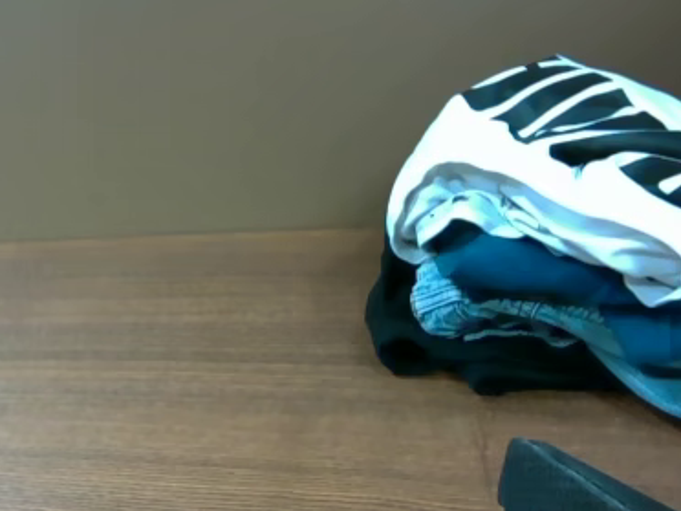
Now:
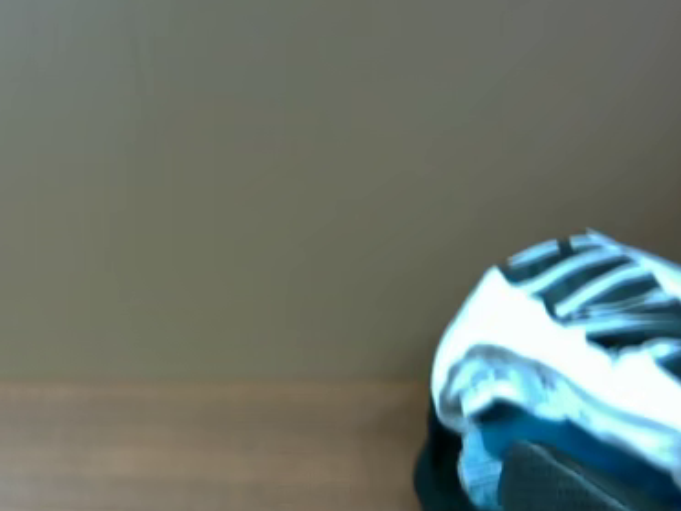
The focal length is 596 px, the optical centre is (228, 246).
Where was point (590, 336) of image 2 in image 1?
[554, 149]
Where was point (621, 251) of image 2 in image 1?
[589, 70]
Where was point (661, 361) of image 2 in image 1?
[626, 171]
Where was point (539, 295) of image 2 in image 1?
[502, 118]
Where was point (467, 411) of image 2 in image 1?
[423, 239]
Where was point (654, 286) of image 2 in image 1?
[622, 101]
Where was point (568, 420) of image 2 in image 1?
[525, 235]
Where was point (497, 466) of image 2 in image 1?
[449, 290]
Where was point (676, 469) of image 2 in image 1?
[629, 272]
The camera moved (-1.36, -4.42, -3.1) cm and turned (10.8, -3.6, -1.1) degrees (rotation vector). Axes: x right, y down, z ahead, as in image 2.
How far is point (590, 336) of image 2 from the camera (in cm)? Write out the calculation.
In image 1: (554, 149)
Lens distortion: small
Corrected for the turn = (554, 149) rotated by (-10.8, 3.6, 1.1) degrees = (601, 268)
Parallax in y = 268 - 336 = -68 px
Pixels from centre = 268 - 246 = 22 px
Depth = (focal length * move down - pixels from centre * move ahead) / parallax = (596 * (-4.42) - 22 * (-3.1)) / (-68) = (-2634.32 - (-68.2)) / (-68) = -2566.12 / (-68) = 37.7 cm
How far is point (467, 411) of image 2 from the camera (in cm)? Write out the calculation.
In image 1: (423, 239)
Lens distortion: small
Corrected for the turn = (423, 239) rotated by (-10.8, 3.6, 1.1) degrees = (468, 358)
Parallax in y = 358 - 411 = -53 px
Pixels from centre = 358 - 246 = 112 px
Depth = (focal length * move down - pixels from centre * move ahead) / parallax = (596 * (-4.42) - 112 * (-3.1)) / (-53) = (-2634.32 - (-347.2)) / (-53) = -2287.12 / (-53) = 43.2 cm
